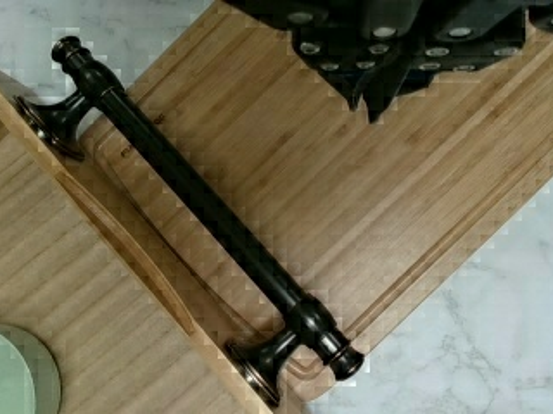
Does this frame include the cutting board? Answer yes or no.
yes

how far is it the surface at (x=21, y=100) to the surface at (x=406, y=316)
Report lengths in metres. A rough figure will do.
About 0.33m apart.

